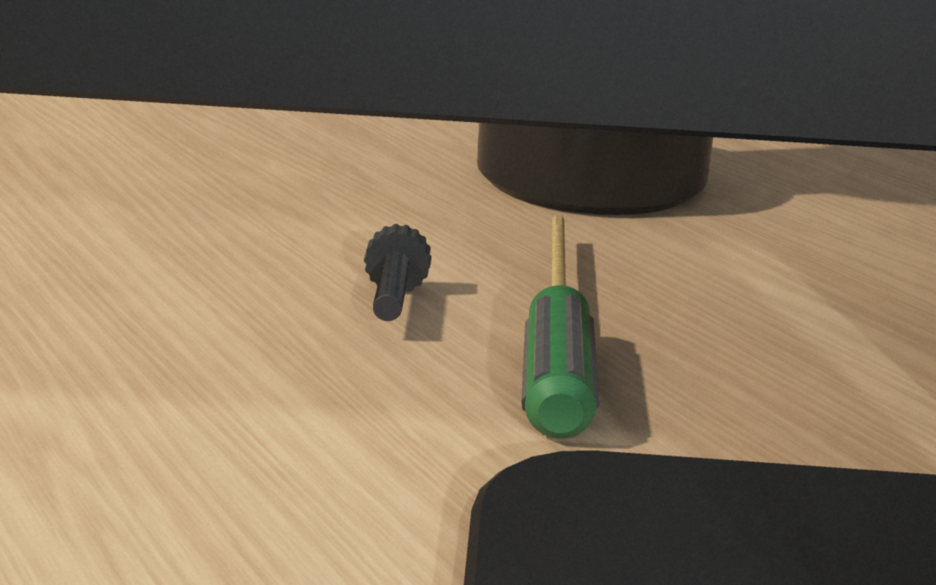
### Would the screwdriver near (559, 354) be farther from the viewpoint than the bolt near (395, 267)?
no

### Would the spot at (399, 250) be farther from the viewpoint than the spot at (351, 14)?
yes

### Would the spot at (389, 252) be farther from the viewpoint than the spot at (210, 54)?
yes

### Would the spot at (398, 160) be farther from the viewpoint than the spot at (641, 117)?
yes

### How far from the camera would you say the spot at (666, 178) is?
17.3 inches

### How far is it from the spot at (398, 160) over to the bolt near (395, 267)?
5.5 inches

